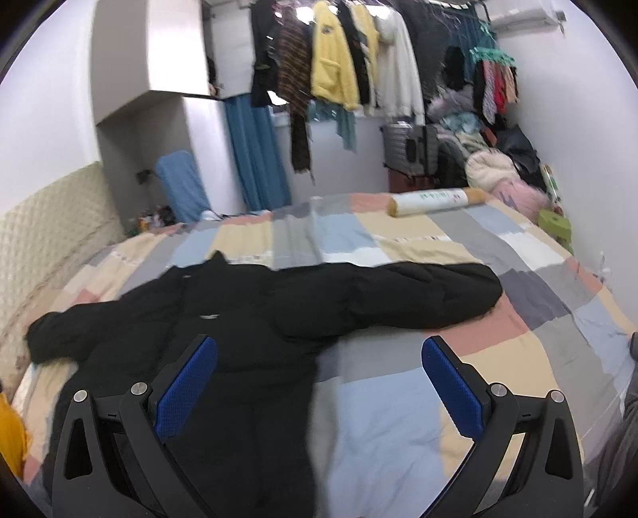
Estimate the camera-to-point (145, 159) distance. 1.212 metres
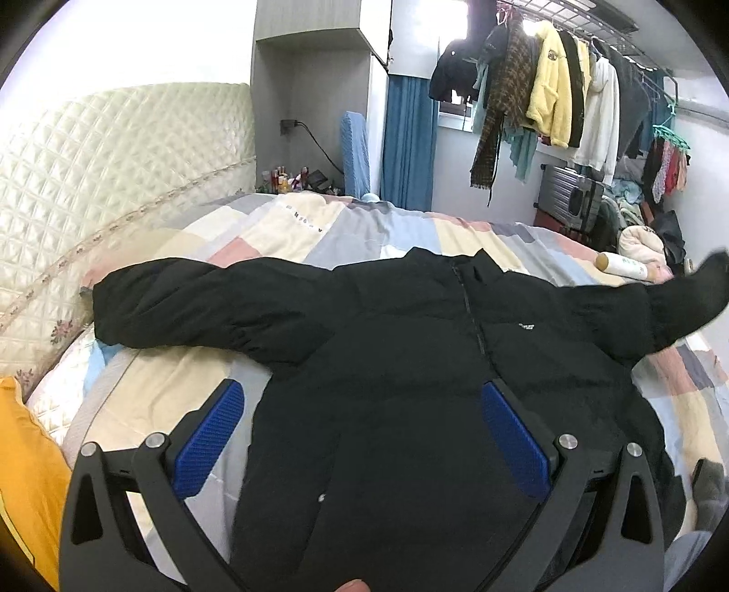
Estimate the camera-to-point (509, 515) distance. 0.166 metres
